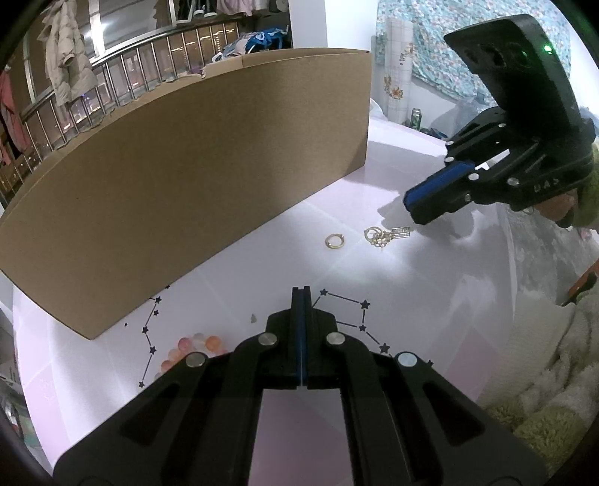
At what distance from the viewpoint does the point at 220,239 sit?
15.2 centimetres

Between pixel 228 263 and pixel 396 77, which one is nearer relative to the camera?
pixel 228 263

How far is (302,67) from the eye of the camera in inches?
4.20

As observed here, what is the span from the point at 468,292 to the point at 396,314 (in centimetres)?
5.7

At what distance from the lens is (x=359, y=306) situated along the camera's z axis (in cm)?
12.5

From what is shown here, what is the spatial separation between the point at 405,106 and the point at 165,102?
1591 mm

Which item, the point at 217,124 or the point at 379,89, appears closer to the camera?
the point at 217,124

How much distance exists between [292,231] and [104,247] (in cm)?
12.7

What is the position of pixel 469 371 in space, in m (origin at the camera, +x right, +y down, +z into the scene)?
(0.095, 0.075, 0.088)

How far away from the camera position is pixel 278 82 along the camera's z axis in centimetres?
10.6

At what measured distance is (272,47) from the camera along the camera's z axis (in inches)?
45.92

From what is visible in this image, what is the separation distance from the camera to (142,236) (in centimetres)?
10.9

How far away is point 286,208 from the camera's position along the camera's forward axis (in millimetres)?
180

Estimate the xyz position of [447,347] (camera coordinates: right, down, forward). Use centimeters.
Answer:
(8.4, 6.1, 10.1)

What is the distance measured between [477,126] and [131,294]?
0.299 metres

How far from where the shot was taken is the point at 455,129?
3.576ft

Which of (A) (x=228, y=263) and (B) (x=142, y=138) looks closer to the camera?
(B) (x=142, y=138)

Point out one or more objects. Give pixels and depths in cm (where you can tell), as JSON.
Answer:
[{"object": "gold ring", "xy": [335, 240]}, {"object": "glossy pale pink table", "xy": [374, 157], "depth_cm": 23.0}, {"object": "small charm", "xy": [386, 236], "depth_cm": 15.8}, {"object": "tall cardboard box", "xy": [195, 180], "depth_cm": 11.3}]
